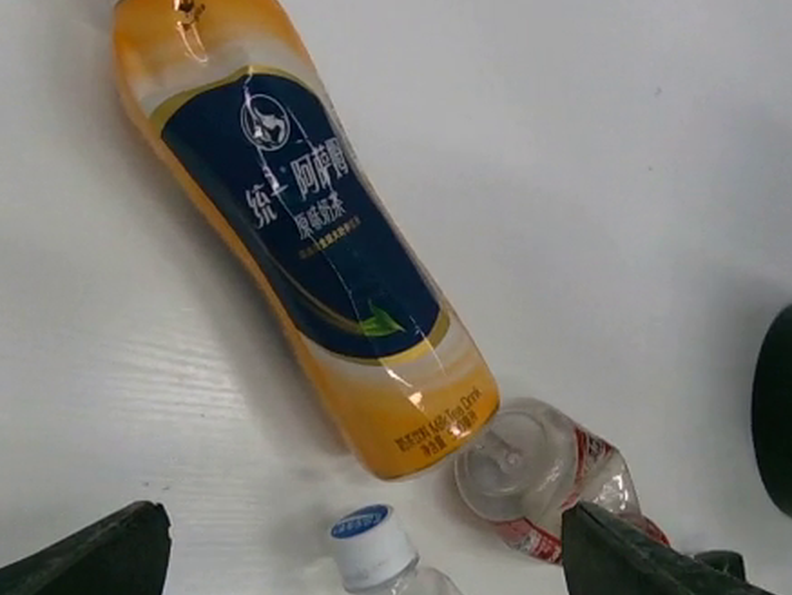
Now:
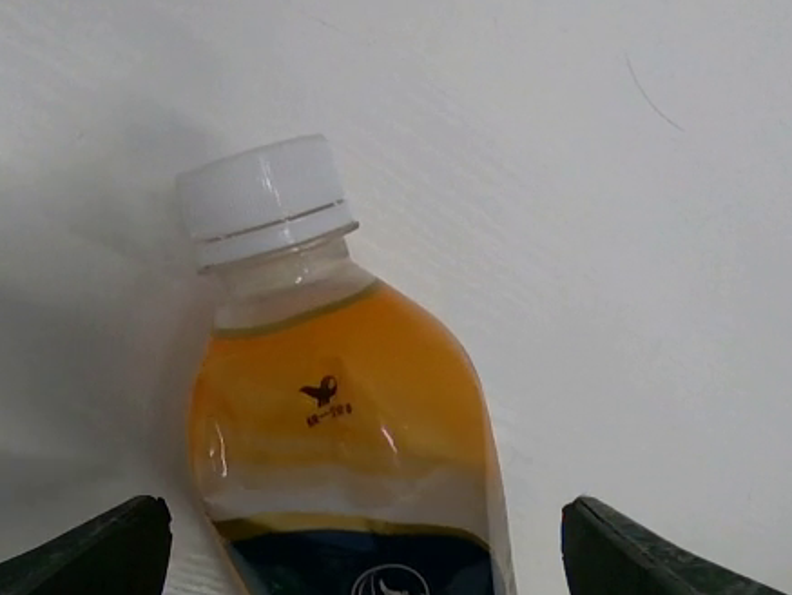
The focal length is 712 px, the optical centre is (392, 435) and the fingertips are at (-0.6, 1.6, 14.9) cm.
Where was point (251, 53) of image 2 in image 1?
out of view
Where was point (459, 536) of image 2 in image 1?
[292, 79]
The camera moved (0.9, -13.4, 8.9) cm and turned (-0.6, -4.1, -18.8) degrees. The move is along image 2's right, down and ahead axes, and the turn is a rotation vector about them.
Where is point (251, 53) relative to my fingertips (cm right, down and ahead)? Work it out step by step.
In image 1: out of view, so can't triangulate
Estimated depth ≈ 15.5 cm
Right of the camera = (x - centre x) * depth / focal length = (251 - 392) * 15.5 / 712 = -3.1 cm
Down from the camera = (y - centre y) * depth / focal length = (53 - 435) * 15.5 / 712 = -8.3 cm
From the fingertips = (right, down, depth) - fingertips = (-3.1, -8.3, 15.5) - (-0.6, 1.6, 14.9) = (-2.5, -9.9, 0.6) cm
Between the fingers? no
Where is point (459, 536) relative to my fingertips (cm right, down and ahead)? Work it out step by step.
In image 1: (292, 79)
Lens distortion: small
With the camera's turn undone = (292, 79) rotated by (0.6, 4.1, 18.8) degrees = (464, 65)
Shift in y = 65 - 536 = -471 px
Pixels from centre = 65 - 435 = -370 px
Depth = (focal length * move down - pixels from centre * move ahead) / shift = (712 * (-13.4) - (-370) * 8.9) / (-471) = (-9540.8 - (-3293)) / (-471) = -6247.8 / (-471) = 13.3 cm
Right of the camera = (x - centre x) * depth / focal length = (459 - 392) * 13.3 / 712 = 1.3 cm
Down from the camera = (y - centre y) * depth / focal length = (536 - 435) * 13.3 / 712 = 1.9 cm
From the fingertips = (right, down, depth) - fingertips = (1.3, 1.9, 13.3) - (-0.6, 1.6, 14.9) = (1.9, 0.3, -1.6) cm
Between the fingers? maybe
